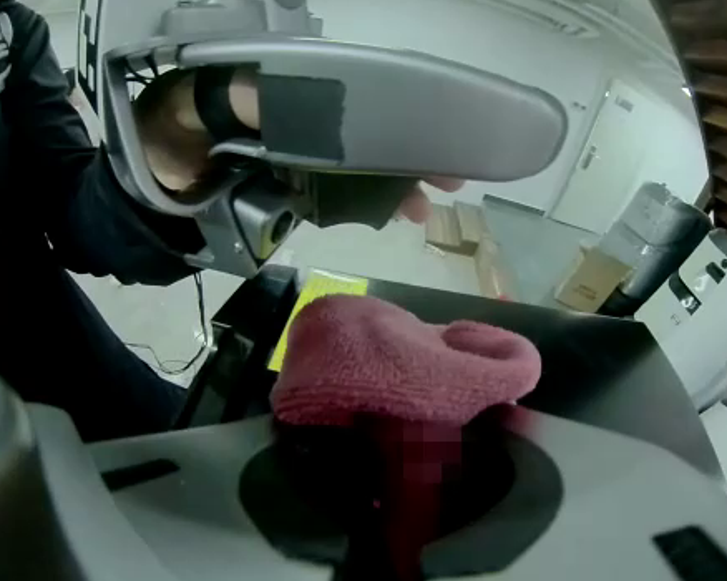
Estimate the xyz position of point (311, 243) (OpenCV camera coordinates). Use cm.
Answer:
(-53.4, -47.2, 251.1)

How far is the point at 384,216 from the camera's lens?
0.13 m

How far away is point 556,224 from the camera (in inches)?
108.46

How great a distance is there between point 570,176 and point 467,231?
1703 millimetres

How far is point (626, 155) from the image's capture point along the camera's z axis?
6.074 feet

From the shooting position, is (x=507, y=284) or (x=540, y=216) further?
(x=540, y=216)

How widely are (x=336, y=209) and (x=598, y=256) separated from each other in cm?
196.0

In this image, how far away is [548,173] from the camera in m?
2.45

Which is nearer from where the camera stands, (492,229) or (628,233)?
(628,233)

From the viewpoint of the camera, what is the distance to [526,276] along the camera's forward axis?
1.90 meters

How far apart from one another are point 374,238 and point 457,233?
0.94 m

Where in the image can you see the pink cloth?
(399, 357)

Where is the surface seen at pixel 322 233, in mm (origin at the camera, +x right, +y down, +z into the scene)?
(-439, -601, 2625)

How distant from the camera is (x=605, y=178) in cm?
216.2

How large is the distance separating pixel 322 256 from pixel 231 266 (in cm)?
230.9

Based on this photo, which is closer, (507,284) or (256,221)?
(256,221)

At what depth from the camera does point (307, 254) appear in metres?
2.39

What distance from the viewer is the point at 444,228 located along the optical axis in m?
2.69
